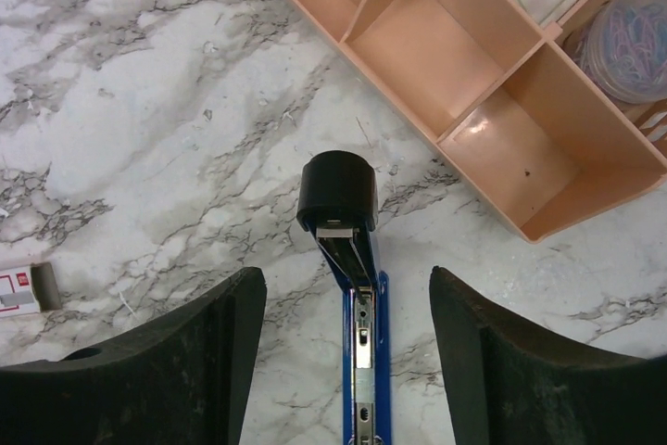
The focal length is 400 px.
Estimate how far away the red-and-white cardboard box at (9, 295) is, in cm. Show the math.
Real size ≈ 3.5 cm
Edge pixels: (5, 269), (13, 314)
Size in pixels = √((13 - 5)² + (314 - 269)²) = 46 px
Distance = focal length · real size / size in pixels = 400 · 3.5 / 46 = 30.4 cm
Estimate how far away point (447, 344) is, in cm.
11.8
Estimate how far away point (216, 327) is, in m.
0.10
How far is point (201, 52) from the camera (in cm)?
27.9
